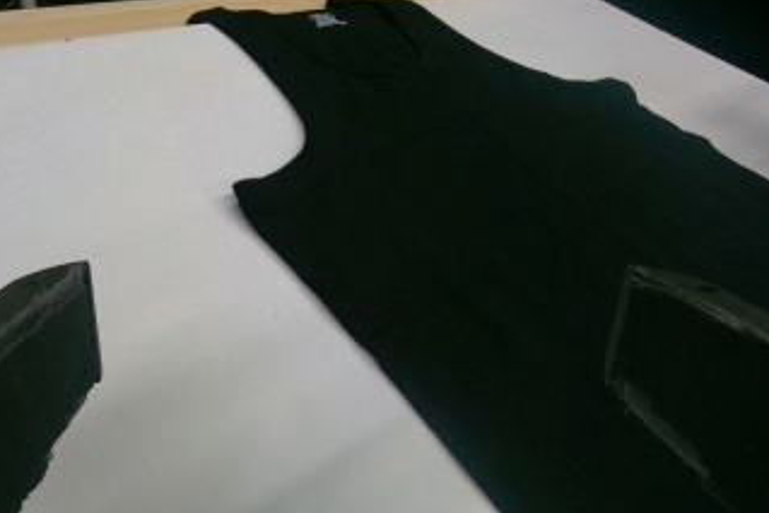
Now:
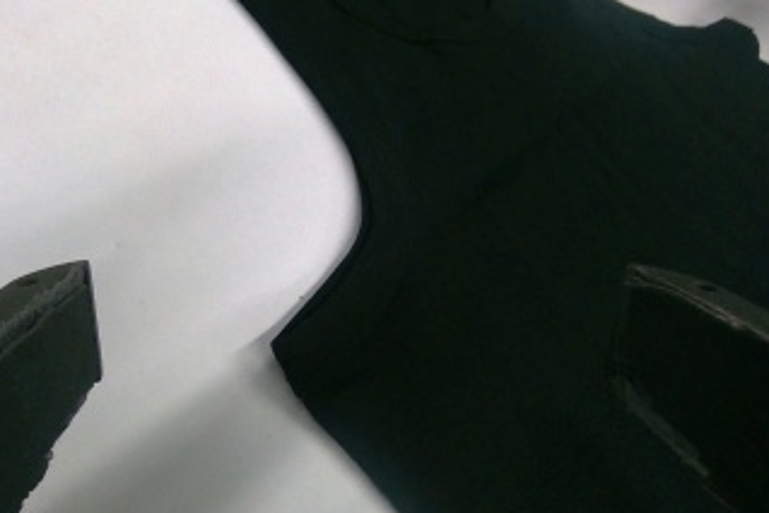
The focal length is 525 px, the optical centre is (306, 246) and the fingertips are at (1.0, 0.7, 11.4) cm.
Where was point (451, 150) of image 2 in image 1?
[372, 124]
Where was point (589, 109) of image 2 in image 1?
[482, 116]
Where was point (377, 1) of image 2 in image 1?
[337, 55]
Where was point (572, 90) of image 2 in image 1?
[471, 106]
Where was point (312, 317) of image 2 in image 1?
[261, 180]
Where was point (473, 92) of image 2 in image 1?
[395, 100]
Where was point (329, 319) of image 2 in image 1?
[272, 183]
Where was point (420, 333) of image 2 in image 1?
[331, 200]
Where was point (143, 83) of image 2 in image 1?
[178, 82]
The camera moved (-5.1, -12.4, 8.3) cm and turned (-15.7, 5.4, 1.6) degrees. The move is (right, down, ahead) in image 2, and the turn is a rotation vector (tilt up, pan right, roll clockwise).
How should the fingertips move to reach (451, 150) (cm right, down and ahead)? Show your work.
Match in image 1: (372, 124)
Lens distortion: small
Corrected for the turn = (372, 124) rotated by (15.7, -5.4, -1.6) degrees = (320, -42)
Parallax in y = -42 - 150 = -192 px
Pixels from centre = -42 - 246 = -288 px
Depth = (focal length × move down - pixels from centre × move ahead) / parallax = (525 × (-12.4) - (-288) × 8.3) / (-192) = (-6510 - (-2390.4)) / (-192) = -4119.6 / (-192) = 21.5 cm
Right of the camera = (x - centre x) × depth / focal length = (451 - 306) × 21.5 / 525 = 5.9 cm
Down from the camera = (y - centre y) × depth / focal length = (150 - 246) × 21.5 / 525 = -3.9 cm
Offset = (right, down, depth) - fingertips = (5.9, -3.9, 21.5) - (1.0, 0.7, 11.4) = (4.9, -4.6, 10.1) cm
Between the fingers? no
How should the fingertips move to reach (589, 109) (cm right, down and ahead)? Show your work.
Match in image 1: (482, 116)
Lens distortion: small
Corrected for the turn = (482, 116) rotated by (15.7, -5.4, -1.6) degrees = (439, -51)
Parallax in y = -51 - 109 = -160 px
Pixels from centre = -51 - 246 = -297 px
Depth = (focal length × move down - pixels from centre × move ahead) / parallax = (525 × (-12.4) - (-297) × 8.3) / (-160) = (-6510 - (-2465.1)) / (-160) = -4044.9 / (-160) = 25.3 cm
Right of the camera = (x - centre x) × depth / focal length = (589 - 306) × 25.3 / 525 = 13.6 cm
Down from the camera = (y - centre y) × depth / focal length = (109 - 246) × 25.3 / 525 = -6.6 cm
Offset = (right, down, depth) - fingertips = (13.6, -6.6, 25.3) - (1.0, 0.7, 11.4) = (12.6, -7.3, 13.9) cm
Between the fingers? no
